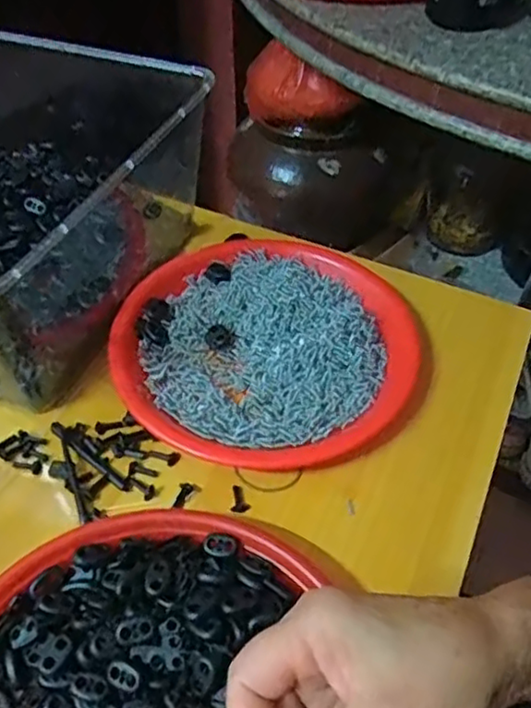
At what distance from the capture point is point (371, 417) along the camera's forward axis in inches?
17.95

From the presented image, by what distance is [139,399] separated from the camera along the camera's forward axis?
1.484ft

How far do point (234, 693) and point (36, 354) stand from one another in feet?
0.96

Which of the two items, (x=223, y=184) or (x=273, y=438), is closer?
(x=273, y=438)

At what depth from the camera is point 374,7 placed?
2.410 ft

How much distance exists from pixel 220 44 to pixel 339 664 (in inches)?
40.88

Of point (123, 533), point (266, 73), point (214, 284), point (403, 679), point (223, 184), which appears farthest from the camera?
point (223, 184)

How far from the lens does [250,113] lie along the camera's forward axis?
1.07m

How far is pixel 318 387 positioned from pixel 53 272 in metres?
0.22

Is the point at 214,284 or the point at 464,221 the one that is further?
the point at 464,221

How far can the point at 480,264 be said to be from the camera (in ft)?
4.36

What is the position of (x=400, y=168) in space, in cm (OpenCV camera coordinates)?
(24.4, -33.6, 116.2)

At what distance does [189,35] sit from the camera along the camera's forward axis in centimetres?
108.0

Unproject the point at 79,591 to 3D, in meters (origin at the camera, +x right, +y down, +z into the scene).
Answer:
(-0.105, 0.134, 0.363)

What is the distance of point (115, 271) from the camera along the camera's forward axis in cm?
52.3

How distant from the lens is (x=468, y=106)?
25.99 inches

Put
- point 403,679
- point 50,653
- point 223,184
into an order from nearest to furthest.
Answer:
point 403,679
point 50,653
point 223,184

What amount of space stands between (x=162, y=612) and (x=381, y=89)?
1.952ft

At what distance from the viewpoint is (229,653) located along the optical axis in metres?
0.33

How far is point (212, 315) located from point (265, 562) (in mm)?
212

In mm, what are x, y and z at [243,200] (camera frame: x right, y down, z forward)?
(-40, -280, 1169)

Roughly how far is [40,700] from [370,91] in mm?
660
